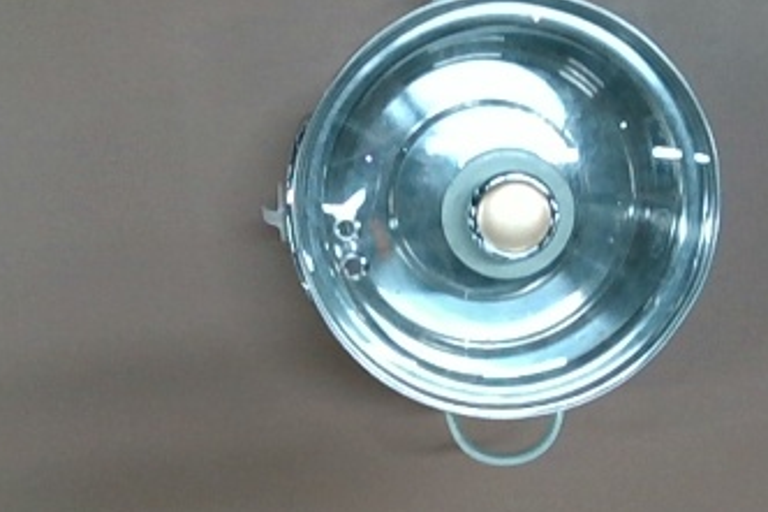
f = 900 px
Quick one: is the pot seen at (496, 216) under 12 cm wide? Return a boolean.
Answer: False
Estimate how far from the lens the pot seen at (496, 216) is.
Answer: 0.456 m.
